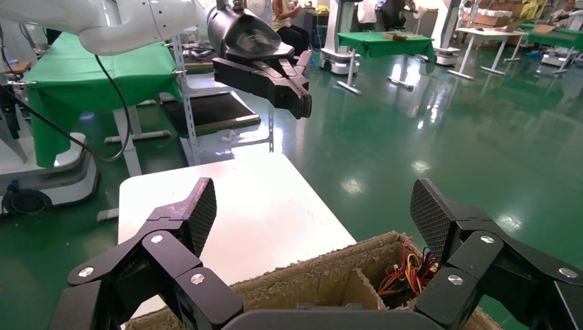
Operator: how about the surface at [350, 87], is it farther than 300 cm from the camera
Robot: yes
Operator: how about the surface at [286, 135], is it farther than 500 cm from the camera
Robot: no
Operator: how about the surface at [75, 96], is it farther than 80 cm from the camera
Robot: yes
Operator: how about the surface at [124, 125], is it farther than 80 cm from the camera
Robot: yes
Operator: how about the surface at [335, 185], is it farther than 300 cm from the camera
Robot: no
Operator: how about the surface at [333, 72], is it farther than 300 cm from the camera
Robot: yes
